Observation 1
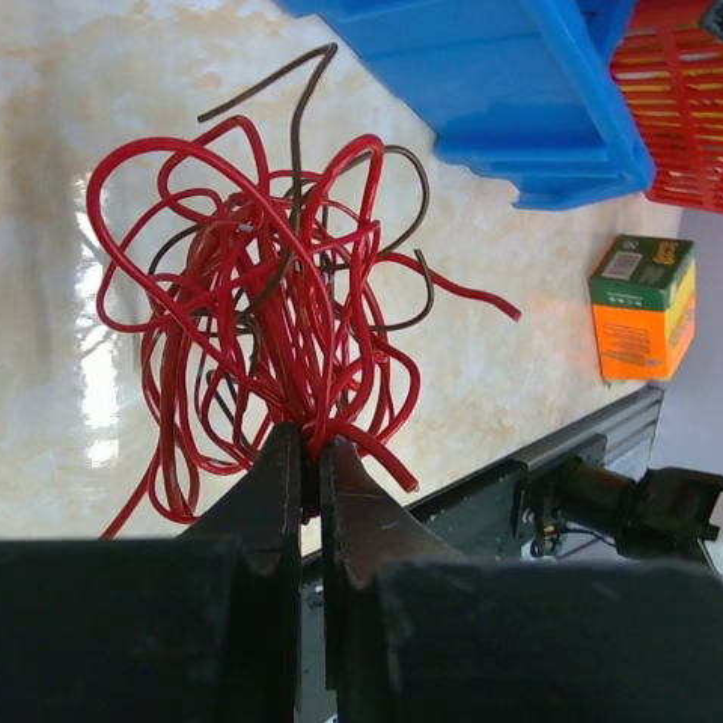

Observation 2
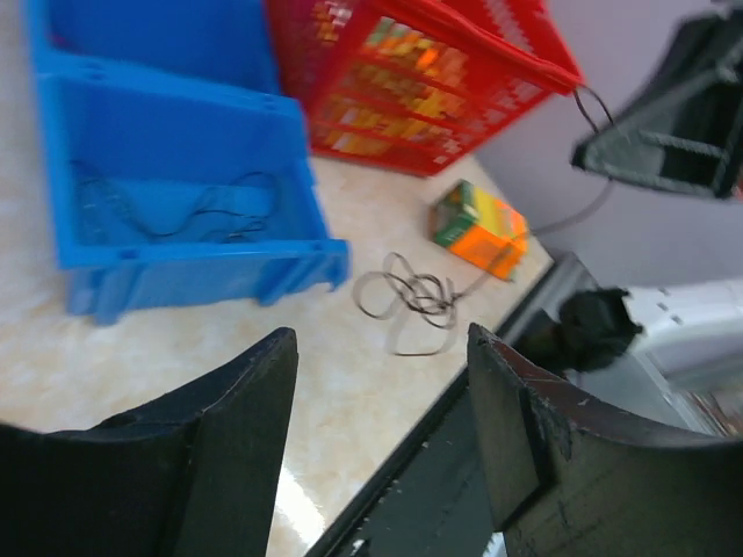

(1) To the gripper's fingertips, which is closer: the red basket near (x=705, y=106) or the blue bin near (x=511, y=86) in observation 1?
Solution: blue bin
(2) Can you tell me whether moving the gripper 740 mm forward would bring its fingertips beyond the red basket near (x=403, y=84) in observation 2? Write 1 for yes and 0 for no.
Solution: 1
